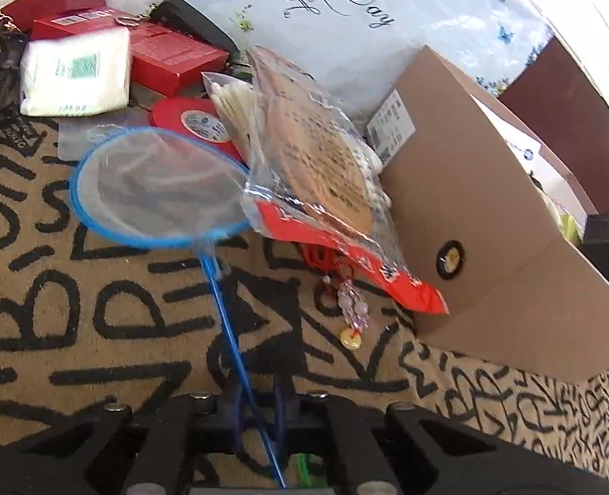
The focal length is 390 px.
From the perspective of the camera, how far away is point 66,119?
0.201m

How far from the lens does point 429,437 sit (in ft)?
0.250

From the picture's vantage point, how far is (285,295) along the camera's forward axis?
8.10 inches

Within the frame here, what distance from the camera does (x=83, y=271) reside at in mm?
153

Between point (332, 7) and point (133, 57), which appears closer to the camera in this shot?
point (133, 57)

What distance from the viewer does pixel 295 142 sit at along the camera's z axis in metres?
0.196

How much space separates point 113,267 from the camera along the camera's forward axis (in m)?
0.163

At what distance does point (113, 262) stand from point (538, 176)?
1.686ft

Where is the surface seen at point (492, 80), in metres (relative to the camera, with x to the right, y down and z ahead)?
(0.214, -0.189, 0.375)

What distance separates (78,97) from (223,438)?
211 mm

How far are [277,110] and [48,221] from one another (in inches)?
5.41

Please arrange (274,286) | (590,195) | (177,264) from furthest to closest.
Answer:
(590,195) → (274,286) → (177,264)

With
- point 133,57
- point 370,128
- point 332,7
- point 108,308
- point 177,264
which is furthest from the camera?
point 370,128

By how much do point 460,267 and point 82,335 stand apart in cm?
21.2

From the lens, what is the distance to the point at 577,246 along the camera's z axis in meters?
0.310

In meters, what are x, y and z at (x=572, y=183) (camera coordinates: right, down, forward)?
(0.380, -0.098, 0.452)

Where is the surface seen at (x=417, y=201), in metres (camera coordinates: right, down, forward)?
(0.088, -0.036, 0.294)

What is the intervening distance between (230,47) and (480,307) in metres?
0.292

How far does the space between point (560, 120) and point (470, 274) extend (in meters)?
0.351

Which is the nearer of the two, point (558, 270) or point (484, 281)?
point (558, 270)

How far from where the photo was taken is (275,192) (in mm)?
168

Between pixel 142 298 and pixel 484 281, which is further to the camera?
pixel 484 281

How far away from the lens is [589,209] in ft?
1.377
